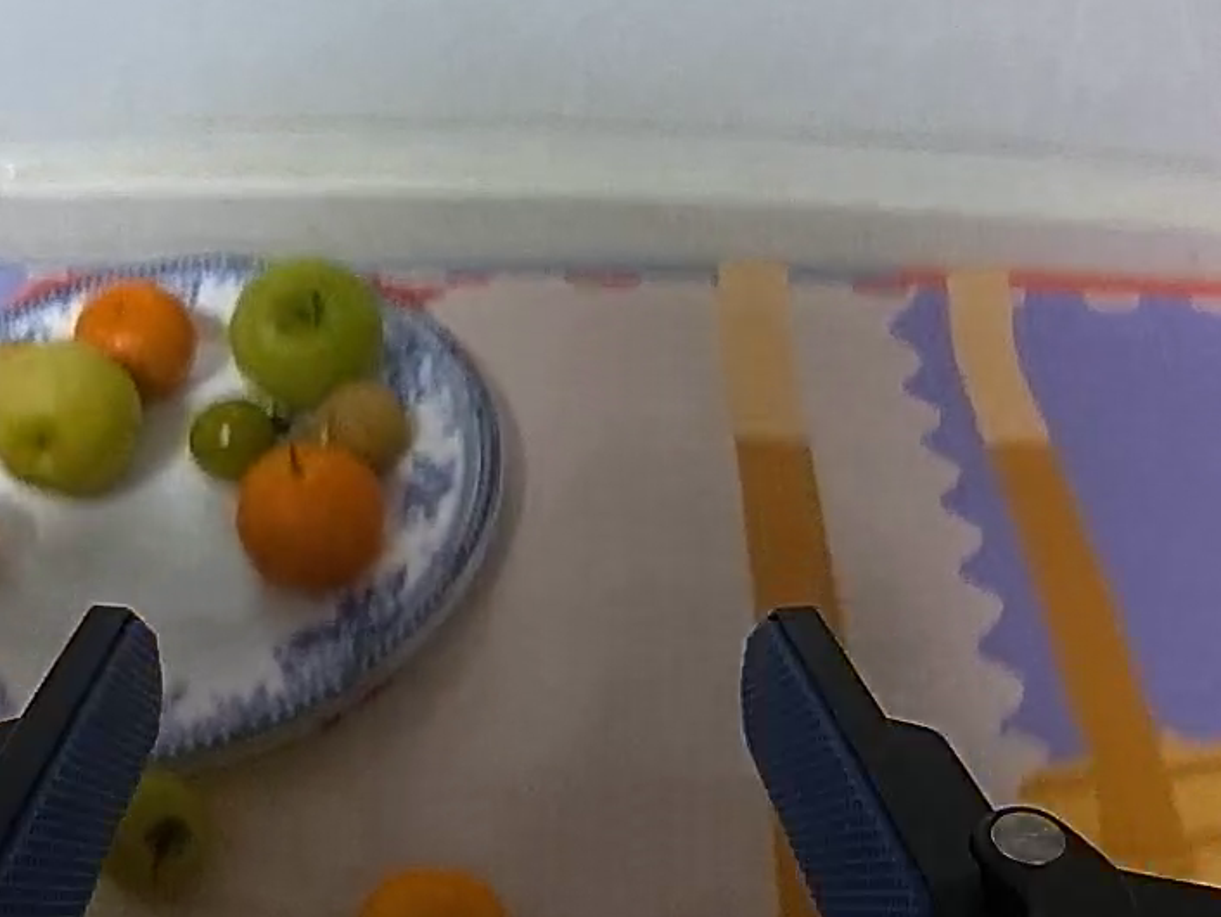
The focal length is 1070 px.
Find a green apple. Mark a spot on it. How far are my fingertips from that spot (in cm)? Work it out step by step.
Where the fingertips would meet: pixel (460, 625), depth: about 12.9 cm
Green apple: pixel (308, 329), depth: about 32.2 cm
Forward = object depth - fingertip depth = 32.2 - 12.9 = 19.3 cm
Right of the fingertips: about -4.4 cm
Down from the fingertips: about -3.7 cm
Total distance = sqrt(forward^2 + right^2 + down^2) = sqrt(19.3^2 + (-4.4)^2 + (-3.7)^2) = 20.1 cm
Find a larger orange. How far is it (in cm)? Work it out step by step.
Pixel: (312, 514)
Edges: (311, 440), (311, 594)
Span in pixels = 594 - 440 = 154 px
Physical span: about 4.1 cm
Distance = focal length * physical span / span in pixels = 1070 * 4.1 / 154 = 28.5 cm
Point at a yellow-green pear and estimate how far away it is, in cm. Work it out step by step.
Pixel: (61, 416)
Edges: (59, 340), (69, 497)
Span in pixels = sqrt((69 - 59)^2 + (497 - 340)^2) = 157 px
Physical span: about 4.7 cm
Distance = focal length * physical span / span in pixels = 1070 * 4.7 / 157 = 32.0 cm
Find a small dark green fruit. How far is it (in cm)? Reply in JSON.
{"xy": [234, 436], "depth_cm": 31.2}
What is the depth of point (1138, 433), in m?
0.313
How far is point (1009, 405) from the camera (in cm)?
33.1
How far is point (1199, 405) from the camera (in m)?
0.319
